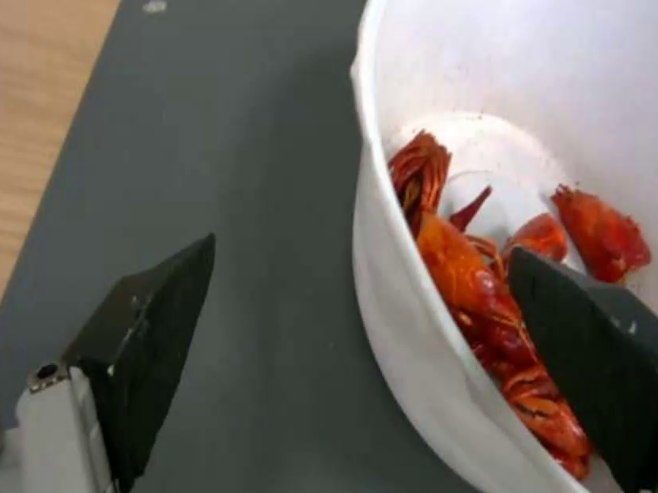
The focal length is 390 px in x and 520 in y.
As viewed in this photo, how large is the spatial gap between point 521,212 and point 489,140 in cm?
4.2

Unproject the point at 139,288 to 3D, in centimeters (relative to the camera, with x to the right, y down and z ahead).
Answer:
(-4.7, 0.8, 9.4)

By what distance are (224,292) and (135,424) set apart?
130mm

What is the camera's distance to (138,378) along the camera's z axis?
0.08 metres

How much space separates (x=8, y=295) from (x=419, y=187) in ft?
0.72

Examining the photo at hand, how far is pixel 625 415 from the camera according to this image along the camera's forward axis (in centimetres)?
8.2

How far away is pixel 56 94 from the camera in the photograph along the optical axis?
23.8 cm

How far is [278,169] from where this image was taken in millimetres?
247

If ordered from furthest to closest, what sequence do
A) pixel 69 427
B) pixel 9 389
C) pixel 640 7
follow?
1. pixel 640 7
2. pixel 9 389
3. pixel 69 427

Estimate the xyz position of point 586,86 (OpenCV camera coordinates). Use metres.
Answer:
(0.159, -0.074, 0.237)

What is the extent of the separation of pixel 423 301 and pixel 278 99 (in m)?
0.18

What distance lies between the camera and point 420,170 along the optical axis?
0.742ft

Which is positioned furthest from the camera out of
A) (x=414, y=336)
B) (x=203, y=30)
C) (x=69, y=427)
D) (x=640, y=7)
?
(x=203, y=30)

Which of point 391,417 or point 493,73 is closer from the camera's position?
point 391,417

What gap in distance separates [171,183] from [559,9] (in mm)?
241

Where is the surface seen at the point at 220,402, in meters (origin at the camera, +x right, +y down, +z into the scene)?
(-0.054, 0.059, 0.190)

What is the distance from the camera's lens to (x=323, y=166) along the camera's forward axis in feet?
0.84

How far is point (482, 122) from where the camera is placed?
26.0 cm

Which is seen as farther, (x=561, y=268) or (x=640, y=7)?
(x=640, y=7)

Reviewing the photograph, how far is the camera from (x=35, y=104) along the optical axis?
23.3 centimetres

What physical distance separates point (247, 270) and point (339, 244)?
5.6cm

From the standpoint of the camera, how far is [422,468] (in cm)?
19.6

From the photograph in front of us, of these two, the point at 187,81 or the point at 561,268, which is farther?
the point at 187,81
